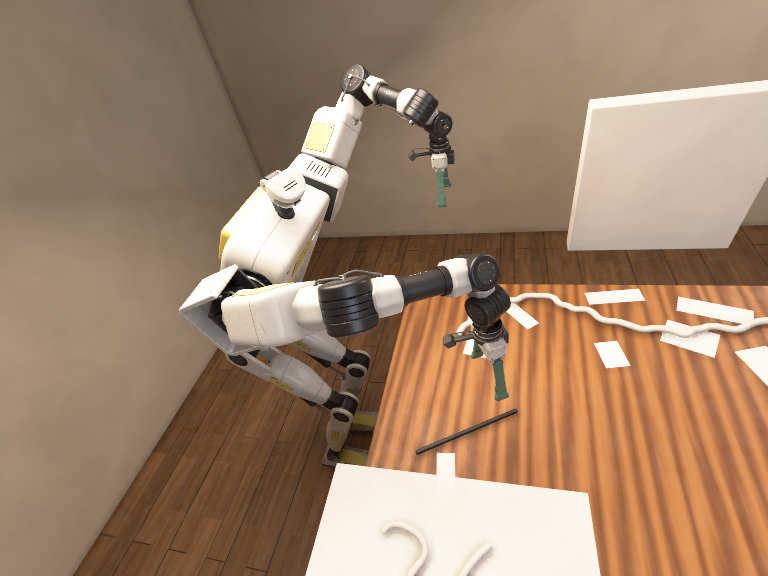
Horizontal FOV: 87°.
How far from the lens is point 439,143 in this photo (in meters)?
1.29

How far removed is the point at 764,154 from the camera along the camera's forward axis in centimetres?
124.1

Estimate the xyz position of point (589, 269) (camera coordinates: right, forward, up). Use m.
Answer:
(1.319, 2.618, 0.119)

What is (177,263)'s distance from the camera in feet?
7.80

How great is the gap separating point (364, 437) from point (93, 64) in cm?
217.7

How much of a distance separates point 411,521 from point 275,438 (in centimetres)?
129.3

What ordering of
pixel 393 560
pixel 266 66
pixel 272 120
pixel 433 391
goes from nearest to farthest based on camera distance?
pixel 393 560 → pixel 433 391 → pixel 266 66 → pixel 272 120

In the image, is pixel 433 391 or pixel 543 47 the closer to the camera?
pixel 433 391

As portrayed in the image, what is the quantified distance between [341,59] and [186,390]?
7.258 feet

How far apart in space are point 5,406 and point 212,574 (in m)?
1.05

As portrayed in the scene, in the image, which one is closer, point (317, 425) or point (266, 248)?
point (266, 248)

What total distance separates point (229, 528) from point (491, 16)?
2852 millimetres

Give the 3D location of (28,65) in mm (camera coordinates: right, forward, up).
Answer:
(-1417, 1626, 887)

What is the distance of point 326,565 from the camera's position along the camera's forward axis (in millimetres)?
989

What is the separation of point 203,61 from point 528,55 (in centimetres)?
196.6

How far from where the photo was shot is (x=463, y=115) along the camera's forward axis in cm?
255.5

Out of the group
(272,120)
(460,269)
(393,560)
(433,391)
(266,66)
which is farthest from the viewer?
(272,120)

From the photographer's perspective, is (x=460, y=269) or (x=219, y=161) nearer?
(x=460, y=269)

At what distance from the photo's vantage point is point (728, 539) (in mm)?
886

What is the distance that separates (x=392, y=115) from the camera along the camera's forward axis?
2.65 m

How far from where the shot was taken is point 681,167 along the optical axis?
132.0cm

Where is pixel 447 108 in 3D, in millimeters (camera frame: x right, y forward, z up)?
(396, 2547, 1120)

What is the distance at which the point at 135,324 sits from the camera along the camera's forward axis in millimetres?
2110
